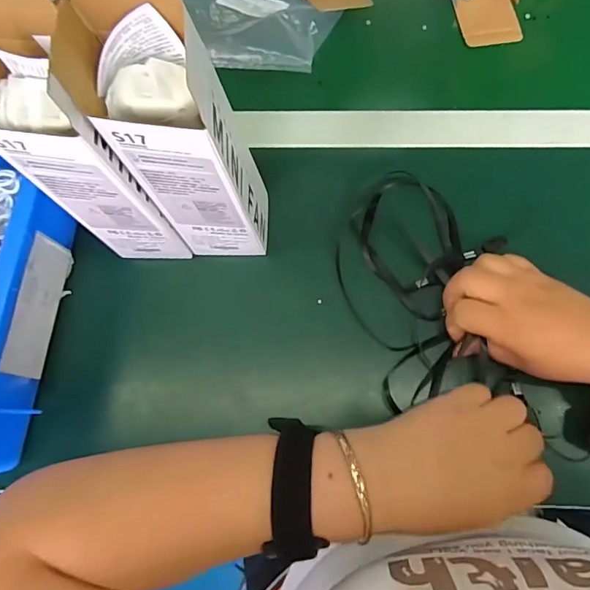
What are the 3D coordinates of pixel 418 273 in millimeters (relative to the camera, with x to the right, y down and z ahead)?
(106, -19, 362)

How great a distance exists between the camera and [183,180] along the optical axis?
0.906 feet

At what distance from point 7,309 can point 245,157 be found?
0.622 ft

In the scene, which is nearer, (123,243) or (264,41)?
(123,243)

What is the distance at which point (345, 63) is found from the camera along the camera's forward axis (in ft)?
1.52

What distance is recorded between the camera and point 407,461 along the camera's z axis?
0.850 ft

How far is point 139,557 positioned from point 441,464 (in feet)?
0.57

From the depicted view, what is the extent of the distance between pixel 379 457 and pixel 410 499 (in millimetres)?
28

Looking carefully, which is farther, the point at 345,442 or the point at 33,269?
the point at 33,269

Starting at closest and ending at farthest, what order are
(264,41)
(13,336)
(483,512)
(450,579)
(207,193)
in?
1. (450,579)
2. (483,512)
3. (207,193)
4. (13,336)
5. (264,41)

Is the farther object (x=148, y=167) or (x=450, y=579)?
(x=148, y=167)

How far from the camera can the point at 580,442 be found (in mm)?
306

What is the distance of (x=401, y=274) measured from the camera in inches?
14.34

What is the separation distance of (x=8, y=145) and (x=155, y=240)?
0.13 metres

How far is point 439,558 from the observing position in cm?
23.3

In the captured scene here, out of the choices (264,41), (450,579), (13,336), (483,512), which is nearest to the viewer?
(450,579)

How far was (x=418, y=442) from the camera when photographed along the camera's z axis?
0.26 metres

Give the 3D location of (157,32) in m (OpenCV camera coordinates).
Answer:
(-0.070, -0.137, 0.234)

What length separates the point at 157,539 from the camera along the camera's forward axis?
10.58 inches

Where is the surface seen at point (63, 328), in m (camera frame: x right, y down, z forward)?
(-0.189, 0.027, 0.398)

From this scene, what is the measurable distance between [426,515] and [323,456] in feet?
0.22

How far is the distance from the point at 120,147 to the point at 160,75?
0.04 metres

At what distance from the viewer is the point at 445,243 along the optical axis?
36.7cm
